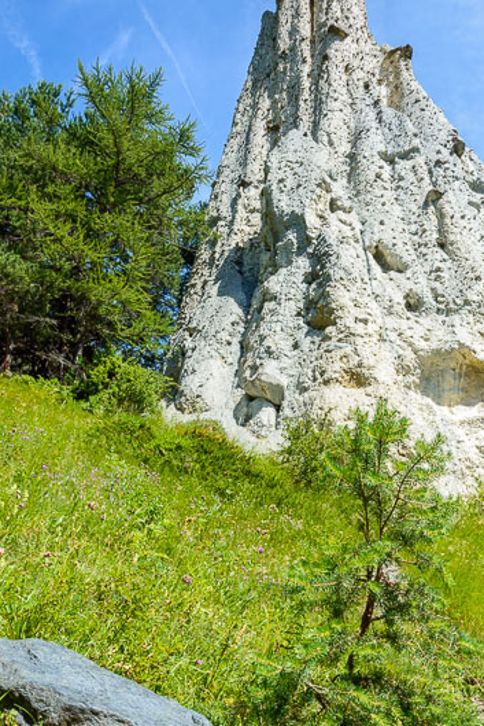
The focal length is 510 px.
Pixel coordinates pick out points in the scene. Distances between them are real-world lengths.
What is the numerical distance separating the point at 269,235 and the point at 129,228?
13.2 ft

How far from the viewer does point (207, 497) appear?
7.07 m

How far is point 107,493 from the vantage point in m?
5.44

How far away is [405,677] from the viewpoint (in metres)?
2.77

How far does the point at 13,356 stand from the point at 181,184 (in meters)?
7.00

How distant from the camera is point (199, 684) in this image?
3134mm

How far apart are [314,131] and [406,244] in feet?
18.5

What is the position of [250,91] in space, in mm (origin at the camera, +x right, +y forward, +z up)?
(384, 21152, 10938)

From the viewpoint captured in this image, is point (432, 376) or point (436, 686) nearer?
point (436, 686)

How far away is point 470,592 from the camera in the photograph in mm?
5799

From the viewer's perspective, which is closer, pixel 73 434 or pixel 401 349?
pixel 73 434

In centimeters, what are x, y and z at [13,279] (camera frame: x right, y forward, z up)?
(-568, 1330, 206)

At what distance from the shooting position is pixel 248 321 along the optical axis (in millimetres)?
14866

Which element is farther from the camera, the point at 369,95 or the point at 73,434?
the point at 369,95

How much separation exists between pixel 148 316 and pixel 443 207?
8899mm

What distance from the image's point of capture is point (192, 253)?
22744mm

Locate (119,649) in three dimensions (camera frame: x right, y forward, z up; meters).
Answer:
(-0.74, 3.11, -1.76)

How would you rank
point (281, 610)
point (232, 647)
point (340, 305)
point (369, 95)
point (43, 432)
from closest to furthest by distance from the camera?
1. point (232, 647)
2. point (281, 610)
3. point (43, 432)
4. point (340, 305)
5. point (369, 95)

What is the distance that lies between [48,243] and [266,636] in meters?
11.1

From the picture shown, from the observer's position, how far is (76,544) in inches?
156

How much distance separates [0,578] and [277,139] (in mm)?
18324

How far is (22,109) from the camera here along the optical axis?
17722mm

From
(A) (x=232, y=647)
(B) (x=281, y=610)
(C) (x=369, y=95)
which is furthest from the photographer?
(C) (x=369, y=95)
